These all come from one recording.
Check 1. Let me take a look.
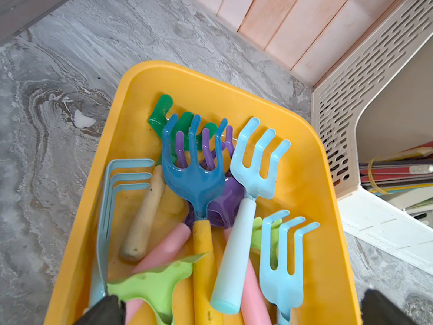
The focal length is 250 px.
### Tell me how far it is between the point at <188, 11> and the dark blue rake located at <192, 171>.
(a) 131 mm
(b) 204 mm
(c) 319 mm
(c)

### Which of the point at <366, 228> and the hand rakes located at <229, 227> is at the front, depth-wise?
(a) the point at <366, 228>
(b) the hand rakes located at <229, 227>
(b)

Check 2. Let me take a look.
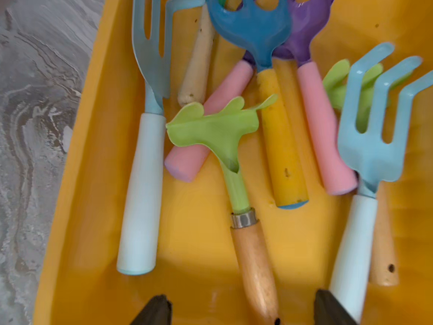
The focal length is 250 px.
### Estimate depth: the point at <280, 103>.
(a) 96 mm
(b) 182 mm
(b)

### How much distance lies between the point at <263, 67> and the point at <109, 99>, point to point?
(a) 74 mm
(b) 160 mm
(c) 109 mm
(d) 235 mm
(c)

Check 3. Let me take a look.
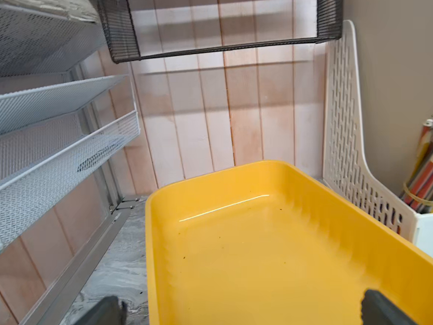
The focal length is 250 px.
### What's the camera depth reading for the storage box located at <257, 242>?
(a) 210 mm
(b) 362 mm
(b)

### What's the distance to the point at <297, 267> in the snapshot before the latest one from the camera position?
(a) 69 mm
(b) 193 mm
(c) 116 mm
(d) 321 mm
(b)

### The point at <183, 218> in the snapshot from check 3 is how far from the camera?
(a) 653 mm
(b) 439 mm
(b)

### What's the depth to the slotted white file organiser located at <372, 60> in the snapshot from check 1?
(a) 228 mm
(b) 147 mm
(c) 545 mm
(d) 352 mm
(d)

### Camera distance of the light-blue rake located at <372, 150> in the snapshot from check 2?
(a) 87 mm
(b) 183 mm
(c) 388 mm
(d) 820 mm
(b)

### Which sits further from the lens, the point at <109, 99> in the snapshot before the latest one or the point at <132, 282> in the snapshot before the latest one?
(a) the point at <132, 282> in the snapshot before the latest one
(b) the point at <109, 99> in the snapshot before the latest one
(a)

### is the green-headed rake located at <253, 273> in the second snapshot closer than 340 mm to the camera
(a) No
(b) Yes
(b)

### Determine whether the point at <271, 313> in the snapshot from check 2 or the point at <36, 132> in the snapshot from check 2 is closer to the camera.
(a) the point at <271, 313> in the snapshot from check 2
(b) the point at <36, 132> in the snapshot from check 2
(a)

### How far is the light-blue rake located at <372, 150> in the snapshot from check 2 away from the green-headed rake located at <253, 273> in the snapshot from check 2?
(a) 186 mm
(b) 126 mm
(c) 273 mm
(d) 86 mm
(b)

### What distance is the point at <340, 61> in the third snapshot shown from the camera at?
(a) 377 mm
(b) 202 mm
(a)

